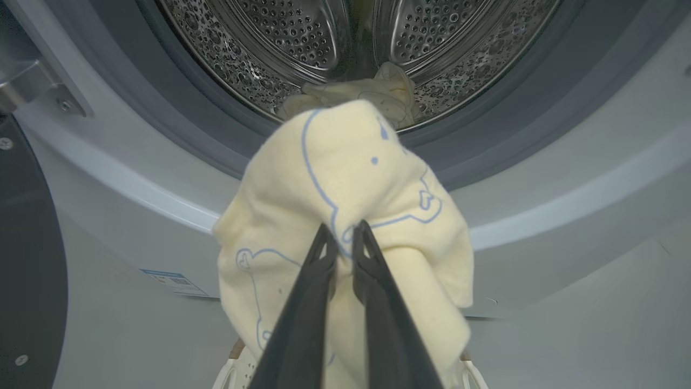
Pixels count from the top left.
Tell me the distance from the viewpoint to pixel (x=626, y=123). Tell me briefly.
The camera is separated from pixel (x=626, y=123) by 0.161 m.
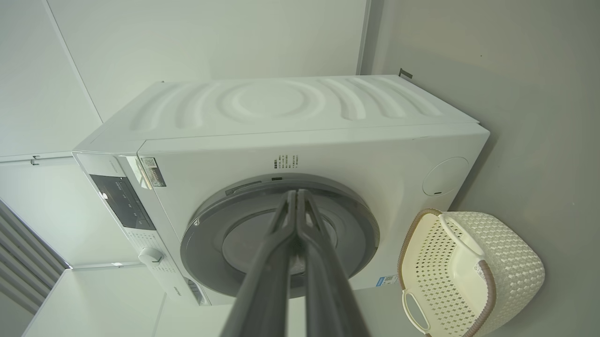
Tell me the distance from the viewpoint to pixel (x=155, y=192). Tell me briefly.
The camera is separated from pixel (x=155, y=192) by 0.372 m.
